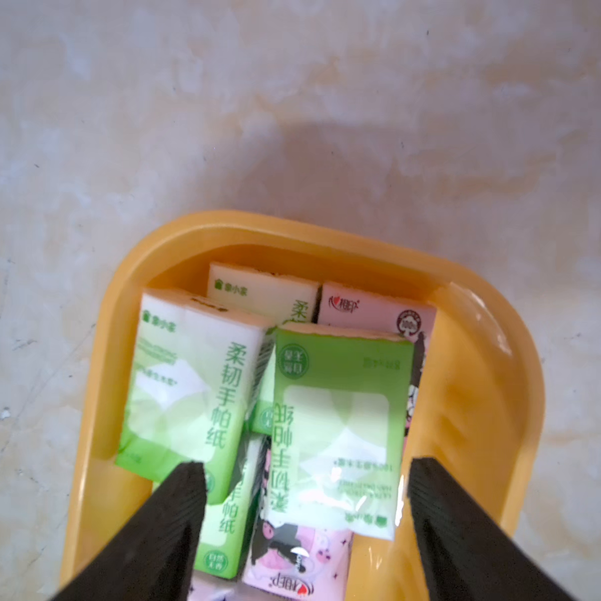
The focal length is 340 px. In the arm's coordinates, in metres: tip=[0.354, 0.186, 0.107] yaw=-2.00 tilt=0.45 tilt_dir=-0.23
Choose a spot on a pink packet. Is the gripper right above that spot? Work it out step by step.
Pink packet: at (370, 307)
Going straight down, the gripper lands at: (309, 437)
Gap right in the picture: about 0.025 m
Gap up in the picture: about 0.046 m
Picture right, in the arm's axes = (cos(yaw), sin(yaw)) = (cos(-2.00), sin(-2.00)) = (-0.416, -0.909)
Picture up, in the arm's axes = (-sin(yaw), cos(yaw)) = (0.909, -0.416)
Move = gap right * picture right + gap up * picture up = 0.025 * (-0.416, -0.909) + 0.046 * (0.909, -0.416) = (0.031, -0.042) m
New position = tip + move = (0.354, 0.186) + (0.031, -0.042) = (0.385, 0.144) m
Distance to move = sqrt(0.031^2 + (-0.042)^2) = 0.052 m
Lined up (within 0.02 m)? 0.052 >= 0.02, so no
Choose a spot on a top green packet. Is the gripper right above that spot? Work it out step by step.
Top green packet: at (338, 415)
Going straight down, the gripper lands at: (309, 437)
Gap right in the picture: about 0.011 m
Gap up in the picture: about 0.009 m
Picture right, in the arm's axes = (cos(yaw), sin(yaw)) = (cos(-2.00), sin(-2.00)) = (-0.416, -0.909)
Picture up, in the arm's axes = (-sin(yaw), cos(yaw)) = (0.909, -0.416)
Move = gap right * picture right + gap up * picture up = 0.011 * (-0.416, -0.909) + 0.009 * (0.909, -0.416) = (0.004, -0.014) m
New position = tip + move = (0.354, 0.186) + (0.004, -0.014) = (0.358, 0.172) m
Distance to move = sqrt(0.004^2 + (-0.014)^2) = 0.015 m
Lined up (within 0.02 m)? 0.015 < 0.02, so yes
